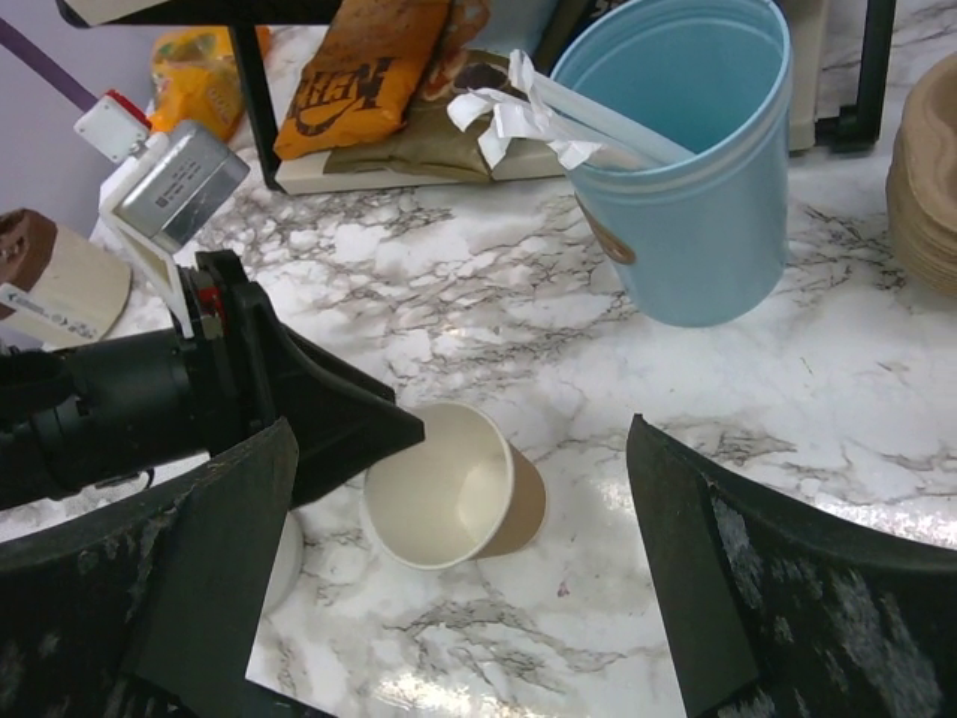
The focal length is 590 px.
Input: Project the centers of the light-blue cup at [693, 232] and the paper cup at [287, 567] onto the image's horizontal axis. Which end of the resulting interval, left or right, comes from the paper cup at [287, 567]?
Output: left
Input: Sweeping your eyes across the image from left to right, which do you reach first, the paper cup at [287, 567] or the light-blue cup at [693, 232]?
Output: the paper cup
